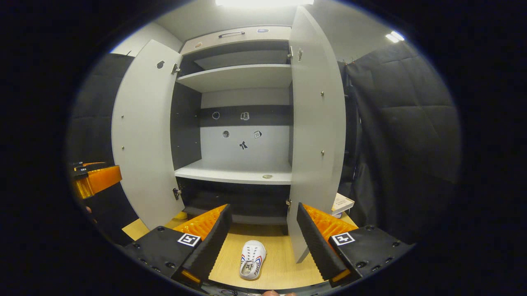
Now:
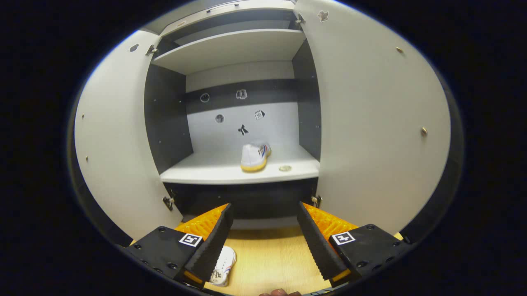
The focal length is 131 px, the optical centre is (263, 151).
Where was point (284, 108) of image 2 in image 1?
[278, 130]
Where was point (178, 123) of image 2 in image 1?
[192, 133]
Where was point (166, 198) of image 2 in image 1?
[175, 189]
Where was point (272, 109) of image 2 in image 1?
[268, 130]
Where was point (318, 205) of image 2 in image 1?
[289, 207]
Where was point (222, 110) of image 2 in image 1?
[229, 127]
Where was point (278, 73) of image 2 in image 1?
[276, 100]
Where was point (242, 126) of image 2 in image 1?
[243, 142]
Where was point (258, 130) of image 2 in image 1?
[255, 147]
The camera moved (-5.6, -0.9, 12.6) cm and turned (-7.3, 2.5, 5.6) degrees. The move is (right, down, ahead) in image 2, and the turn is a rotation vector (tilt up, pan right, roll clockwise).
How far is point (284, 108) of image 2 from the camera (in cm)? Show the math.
Same point in image 1: (278, 130)
Lens distortion: too large to triangulate
Depth ≈ 51.6 cm
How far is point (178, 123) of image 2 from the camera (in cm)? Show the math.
Same point in image 1: (192, 133)
Lens distortion: too large to triangulate
Depth ≈ 43.7 cm
